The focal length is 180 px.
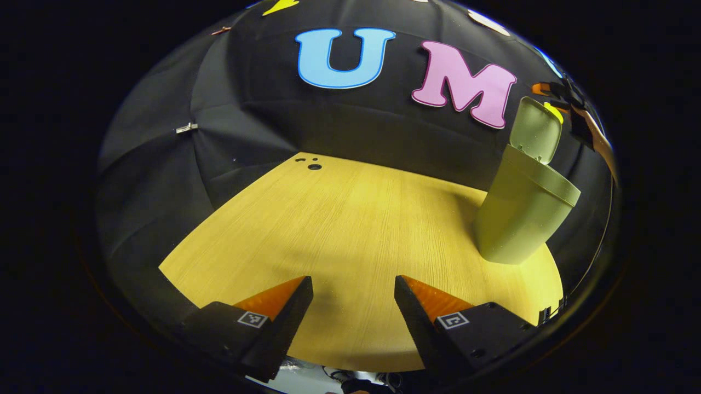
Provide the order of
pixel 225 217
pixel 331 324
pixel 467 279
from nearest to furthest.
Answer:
pixel 331 324
pixel 467 279
pixel 225 217

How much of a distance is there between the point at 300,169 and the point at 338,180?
0.168 m

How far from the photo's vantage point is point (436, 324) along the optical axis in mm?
65

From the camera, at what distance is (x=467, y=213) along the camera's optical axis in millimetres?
494

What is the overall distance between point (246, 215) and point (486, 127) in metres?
0.798

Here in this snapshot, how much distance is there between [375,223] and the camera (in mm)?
423

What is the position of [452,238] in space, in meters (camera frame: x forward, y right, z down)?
(0.390, 0.260, 0.106)

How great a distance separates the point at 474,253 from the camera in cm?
34.2

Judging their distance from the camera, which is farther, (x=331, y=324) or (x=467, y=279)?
(x=467, y=279)

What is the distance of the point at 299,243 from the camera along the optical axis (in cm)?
34.0

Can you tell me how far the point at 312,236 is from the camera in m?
0.365

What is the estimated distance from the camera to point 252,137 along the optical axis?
63.7 cm

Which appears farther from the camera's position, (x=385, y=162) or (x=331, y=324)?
(x=385, y=162)

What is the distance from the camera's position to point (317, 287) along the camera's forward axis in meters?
0.259

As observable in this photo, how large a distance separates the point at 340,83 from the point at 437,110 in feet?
1.107

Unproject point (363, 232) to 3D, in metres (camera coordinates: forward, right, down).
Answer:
(0.394, 0.028, 0.079)

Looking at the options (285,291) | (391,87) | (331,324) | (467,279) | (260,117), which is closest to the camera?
(285,291)

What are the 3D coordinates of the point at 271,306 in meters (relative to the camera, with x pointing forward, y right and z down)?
(0.088, -0.053, 0.079)

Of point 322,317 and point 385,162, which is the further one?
point 385,162

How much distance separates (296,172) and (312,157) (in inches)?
7.06

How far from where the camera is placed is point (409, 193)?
0.568m

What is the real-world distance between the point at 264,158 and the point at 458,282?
34.44 inches

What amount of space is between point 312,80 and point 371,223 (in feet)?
1.875
